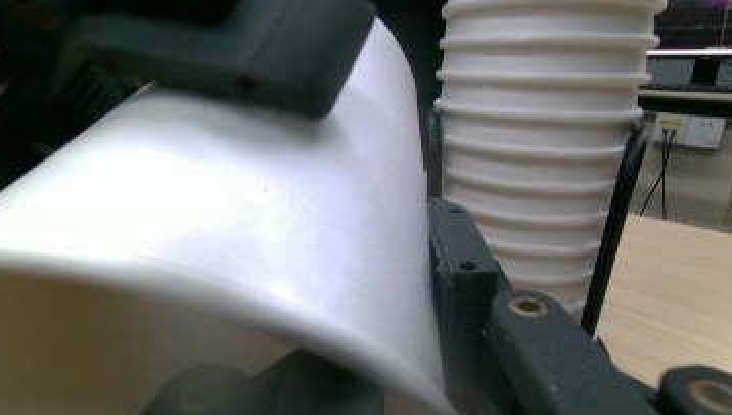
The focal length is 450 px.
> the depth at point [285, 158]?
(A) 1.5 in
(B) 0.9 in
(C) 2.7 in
(C)
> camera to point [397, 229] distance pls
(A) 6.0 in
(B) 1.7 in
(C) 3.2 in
(C)
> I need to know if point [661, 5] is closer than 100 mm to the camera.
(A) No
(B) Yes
(A)
